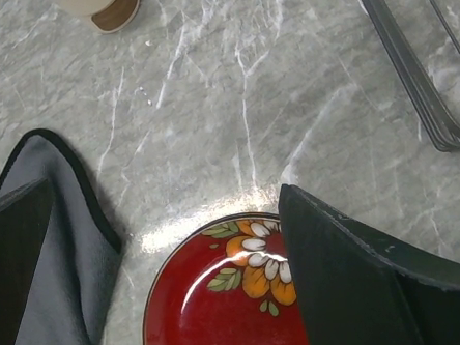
(1) Which way along the left-right axis of the frame is the hand from the red floral bowl seen at (224, 326)?
Solution: left
(2) The spot occupied by the rack seen at (447, 131) is where the red floral bowl seen at (224, 326) needs to end up; what move in the camera's left/right, up/down and forward/back directions gets it there? I need it in cm. Positive means right and down and forward.
Solution: [16.5, -13.7, 1.4]
